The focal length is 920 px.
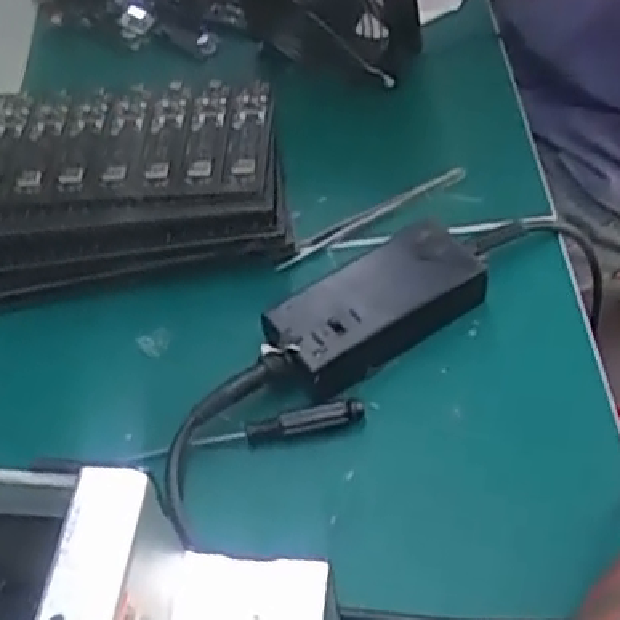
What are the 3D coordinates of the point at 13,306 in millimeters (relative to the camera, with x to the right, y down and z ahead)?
(-171, -2, 544)

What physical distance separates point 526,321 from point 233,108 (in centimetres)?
21.7

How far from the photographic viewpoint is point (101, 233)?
20.78 inches

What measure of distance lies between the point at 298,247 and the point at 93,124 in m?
0.15

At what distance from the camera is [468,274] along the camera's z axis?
492mm

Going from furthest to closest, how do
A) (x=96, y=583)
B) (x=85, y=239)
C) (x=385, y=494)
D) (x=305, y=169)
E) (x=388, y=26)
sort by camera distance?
(x=305, y=169) → (x=388, y=26) → (x=85, y=239) → (x=385, y=494) → (x=96, y=583)

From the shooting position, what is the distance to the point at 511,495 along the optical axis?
453mm

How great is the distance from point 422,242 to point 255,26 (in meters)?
0.24

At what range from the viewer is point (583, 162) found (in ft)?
2.63

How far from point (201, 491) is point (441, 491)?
11.9 centimetres

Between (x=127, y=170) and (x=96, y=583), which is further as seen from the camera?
(x=127, y=170)

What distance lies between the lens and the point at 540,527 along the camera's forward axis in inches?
17.31

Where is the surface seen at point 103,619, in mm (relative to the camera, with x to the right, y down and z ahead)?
(-61, 91, 273)

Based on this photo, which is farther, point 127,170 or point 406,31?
point 406,31

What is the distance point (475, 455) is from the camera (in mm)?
466

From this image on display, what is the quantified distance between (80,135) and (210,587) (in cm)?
32.0

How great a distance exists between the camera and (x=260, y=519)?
0.44 m

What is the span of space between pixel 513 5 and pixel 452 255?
15.72 inches

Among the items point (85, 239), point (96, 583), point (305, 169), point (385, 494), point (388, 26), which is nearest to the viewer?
point (96, 583)

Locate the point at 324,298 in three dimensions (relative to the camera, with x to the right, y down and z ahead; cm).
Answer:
(0.8, -0.6, 48.2)

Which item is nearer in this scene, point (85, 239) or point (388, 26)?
point (85, 239)

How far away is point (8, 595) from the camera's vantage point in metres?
0.36

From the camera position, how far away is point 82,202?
53.1cm
